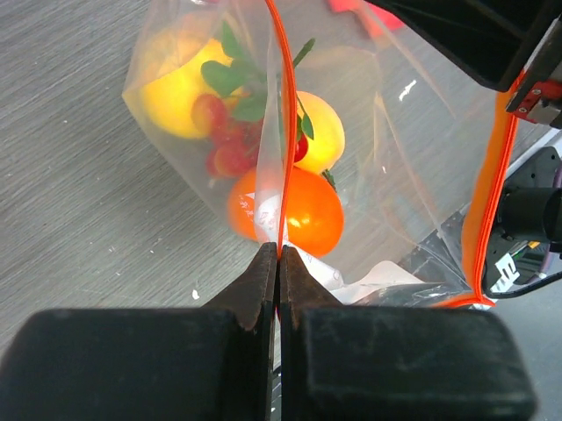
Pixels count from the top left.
When the spot at pixel column 471, row 112 and the spot at pixel column 306, row 204 are compared by camera distance, the farther is the spot at pixel column 471, row 112.
Of the spot at pixel column 322, row 186 and the spot at pixel column 388, row 153, the shallower in depth is the spot at pixel column 322, row 186.
Measured from the camera, the closer of the spot at pixel column 263, row 296 and the spot at pixel column 255, row 25 is the spot at pixel column 263, row 296.
Going straight from the spot at pixel column 471, row 112 to the spot at pixel column 322, row 186 covers 10.7 in.
Straight-line distance, the spot at pixel column 379, row 103 to the spot at pixel column 263, row 296: 13.0 in.
The picture puts the spot at pixel column 379, row 103 at a depth of 14.5 in.
